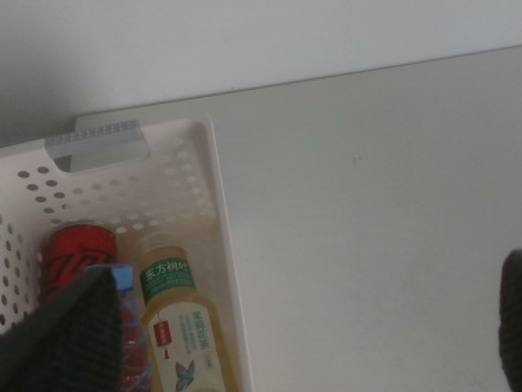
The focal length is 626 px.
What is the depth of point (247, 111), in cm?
66.4
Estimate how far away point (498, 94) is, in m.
0.640
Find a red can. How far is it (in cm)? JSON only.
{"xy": [75, 256], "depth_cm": 51.0}
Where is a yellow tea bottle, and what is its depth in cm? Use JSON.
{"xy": [180, 329], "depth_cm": 45.4}
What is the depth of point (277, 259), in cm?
54.9
